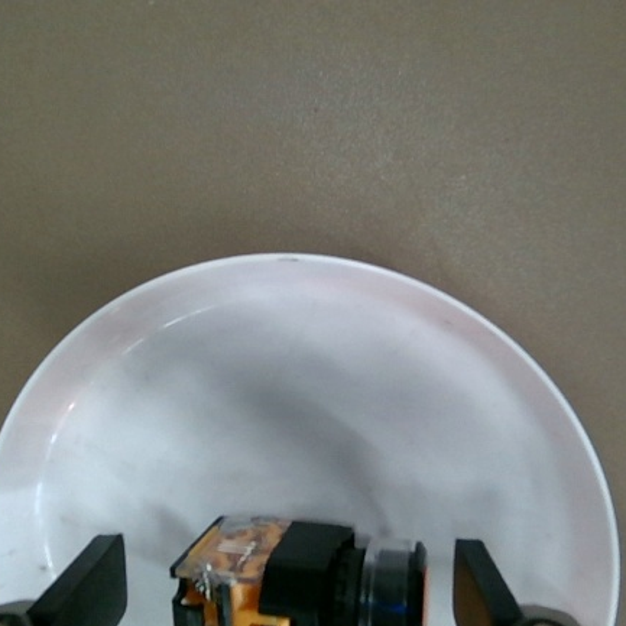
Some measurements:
- Report fingertip-to-plate at (x=299, y=392) range.
- ~0.047 m.
- What three-part shift, in the hand's frame, reaches the orange switch at (x=299, y=596)?
- Right: 0.003 m; down: 0.000 m; back: 0.023 m.
